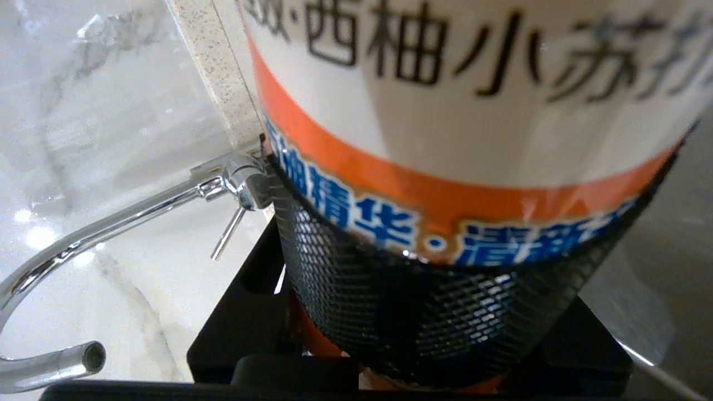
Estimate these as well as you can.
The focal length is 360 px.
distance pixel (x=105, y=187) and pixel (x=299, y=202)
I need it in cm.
46.8
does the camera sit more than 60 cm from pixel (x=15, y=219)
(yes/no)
No.
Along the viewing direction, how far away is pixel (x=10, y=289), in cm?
33.3
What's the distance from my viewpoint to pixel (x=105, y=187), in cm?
42.7
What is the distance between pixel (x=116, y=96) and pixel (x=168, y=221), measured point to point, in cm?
16.8
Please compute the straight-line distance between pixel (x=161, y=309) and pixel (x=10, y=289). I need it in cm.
22.7
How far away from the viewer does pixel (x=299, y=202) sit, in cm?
6.1
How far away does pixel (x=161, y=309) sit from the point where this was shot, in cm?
54.4
